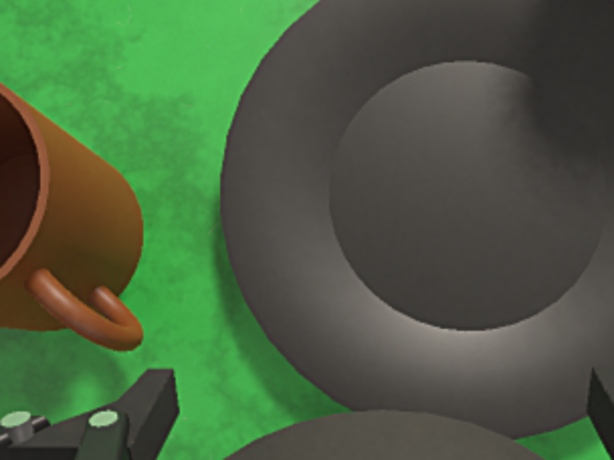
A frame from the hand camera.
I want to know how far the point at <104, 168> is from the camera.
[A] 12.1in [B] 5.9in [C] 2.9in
A
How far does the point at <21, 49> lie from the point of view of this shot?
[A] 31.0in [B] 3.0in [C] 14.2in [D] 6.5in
C
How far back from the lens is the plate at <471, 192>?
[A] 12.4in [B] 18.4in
A
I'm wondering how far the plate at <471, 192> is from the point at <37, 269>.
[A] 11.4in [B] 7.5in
B
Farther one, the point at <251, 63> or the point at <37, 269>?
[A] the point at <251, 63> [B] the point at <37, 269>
A
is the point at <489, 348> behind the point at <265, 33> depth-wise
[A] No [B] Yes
A
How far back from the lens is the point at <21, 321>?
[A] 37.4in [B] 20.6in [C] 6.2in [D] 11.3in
D
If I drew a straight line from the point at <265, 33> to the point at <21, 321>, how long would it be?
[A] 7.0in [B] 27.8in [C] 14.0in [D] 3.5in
A
